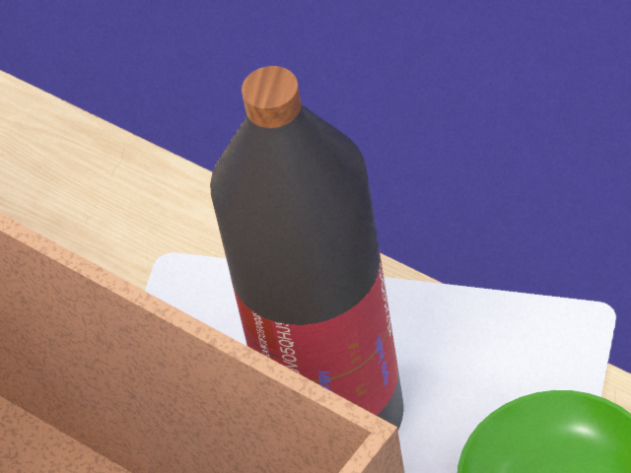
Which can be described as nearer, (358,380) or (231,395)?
(231,395)

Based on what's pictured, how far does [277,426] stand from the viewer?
1325 millimetres

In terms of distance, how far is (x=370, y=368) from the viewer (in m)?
1.440

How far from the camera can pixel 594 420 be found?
1490 mm

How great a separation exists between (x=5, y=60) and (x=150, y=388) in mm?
1315

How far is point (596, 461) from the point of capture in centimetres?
148.1

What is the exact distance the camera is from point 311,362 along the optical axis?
141.2cm

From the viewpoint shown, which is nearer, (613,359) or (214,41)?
(613,359)

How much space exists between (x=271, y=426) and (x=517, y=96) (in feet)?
4.135

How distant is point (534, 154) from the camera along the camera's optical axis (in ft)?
8.173

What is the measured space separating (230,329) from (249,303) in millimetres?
195

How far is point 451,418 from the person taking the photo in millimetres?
1518

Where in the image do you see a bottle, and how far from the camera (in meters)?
(306, 246), 1.327 meters

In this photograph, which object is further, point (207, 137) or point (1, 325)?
point (207, 137)

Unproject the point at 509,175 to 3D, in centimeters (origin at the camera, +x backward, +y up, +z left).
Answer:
(-247.8, 6.2, -19.8)

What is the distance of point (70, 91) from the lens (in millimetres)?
2621

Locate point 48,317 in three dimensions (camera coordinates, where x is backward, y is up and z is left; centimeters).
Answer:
(-141.7, -4.8, 15.6)

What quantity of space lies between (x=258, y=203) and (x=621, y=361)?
3.496ft
